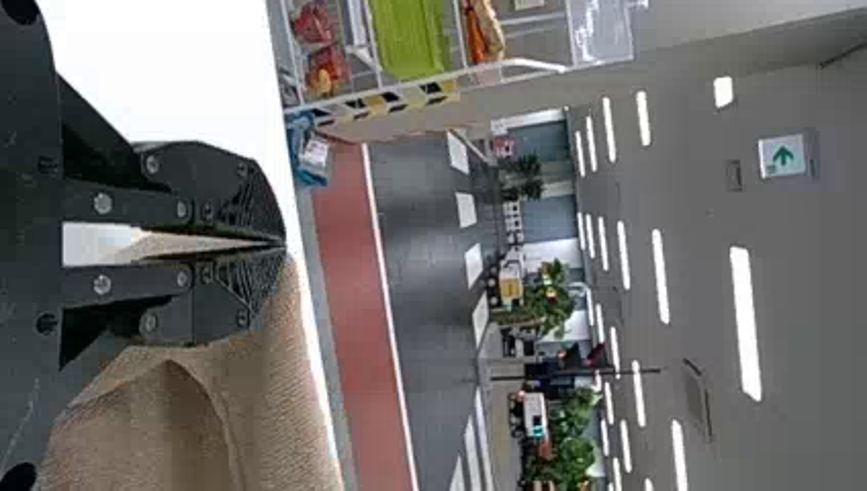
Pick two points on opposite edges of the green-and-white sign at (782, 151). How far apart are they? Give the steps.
Actual size ≈ 21.5 cm
Edges: (781, 138), (786, 174)
Apparent size = √((786 - 781)² + (174 - 138)²) = 36 px
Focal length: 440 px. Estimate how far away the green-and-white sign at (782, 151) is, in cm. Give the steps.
Depth = focal length × actual size / apparent size = 440 × 21.5 / 36 = 262.8 cm
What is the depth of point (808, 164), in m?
2.532
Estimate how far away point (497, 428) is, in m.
7.504
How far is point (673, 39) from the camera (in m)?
1.795
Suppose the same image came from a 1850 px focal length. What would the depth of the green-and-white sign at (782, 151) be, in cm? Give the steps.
Depth = focal length × actual size / apparent size = 1850 × 21.5 / 36 = 1104.9 cm
